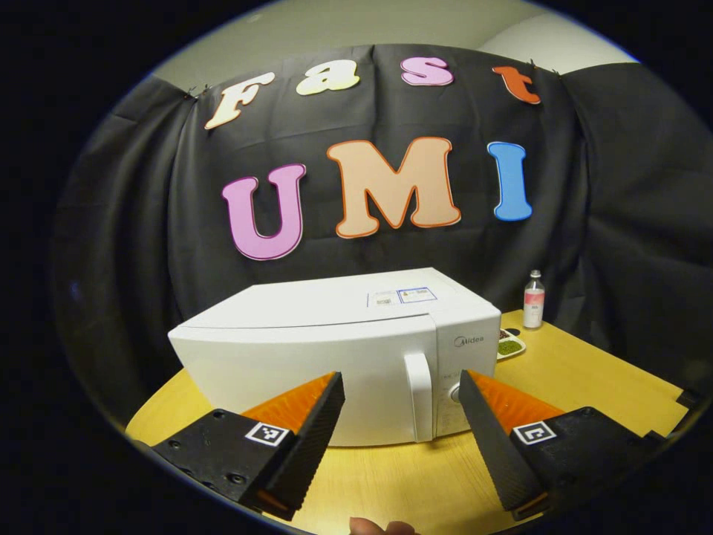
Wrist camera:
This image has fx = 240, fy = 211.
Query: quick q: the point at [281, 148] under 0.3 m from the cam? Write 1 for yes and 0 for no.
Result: 0
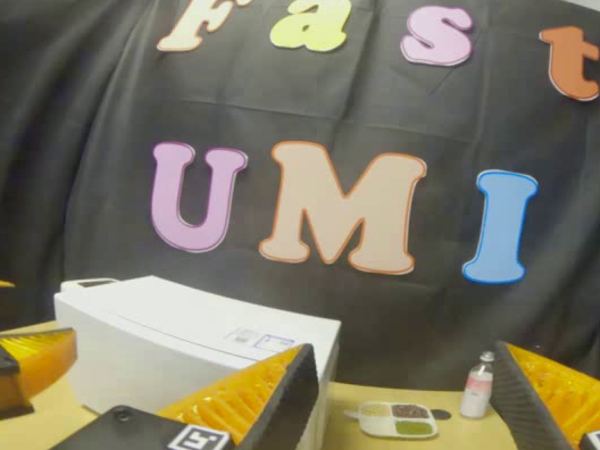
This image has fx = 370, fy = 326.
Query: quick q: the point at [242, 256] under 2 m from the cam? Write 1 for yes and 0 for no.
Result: 1
